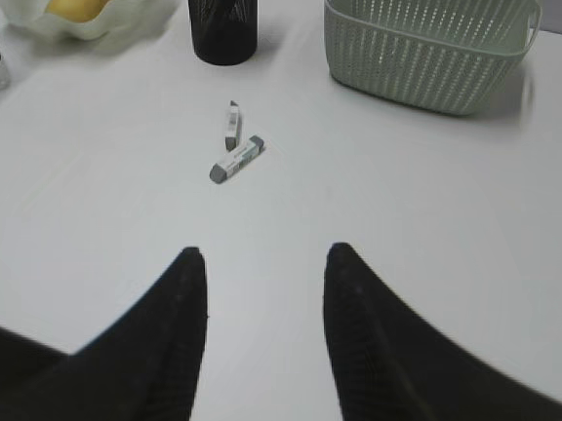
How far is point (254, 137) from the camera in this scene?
0.46m

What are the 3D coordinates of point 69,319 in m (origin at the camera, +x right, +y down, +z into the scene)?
(-0.158, 0.081, 0.364)

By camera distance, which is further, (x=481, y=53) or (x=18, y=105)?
(x=18, y=105)

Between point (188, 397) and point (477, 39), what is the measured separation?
21.94 inches

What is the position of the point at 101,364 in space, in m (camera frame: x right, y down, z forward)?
(-0.026, 0.022, 0.071)

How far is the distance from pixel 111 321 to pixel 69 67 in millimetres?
311

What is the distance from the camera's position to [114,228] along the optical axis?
0.41m

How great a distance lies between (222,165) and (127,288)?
13.6 centimetres

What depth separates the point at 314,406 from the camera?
13.17 inches

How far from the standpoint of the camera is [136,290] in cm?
37.8

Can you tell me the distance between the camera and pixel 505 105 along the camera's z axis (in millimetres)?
511

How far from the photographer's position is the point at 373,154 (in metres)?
0.47

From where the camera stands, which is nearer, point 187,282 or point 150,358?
point 150,358

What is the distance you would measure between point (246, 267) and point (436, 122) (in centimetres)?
25.5

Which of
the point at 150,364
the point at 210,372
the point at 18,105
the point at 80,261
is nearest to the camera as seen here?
the point at 150,364

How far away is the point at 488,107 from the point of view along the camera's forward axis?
509mm

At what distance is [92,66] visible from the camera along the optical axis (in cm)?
52.7
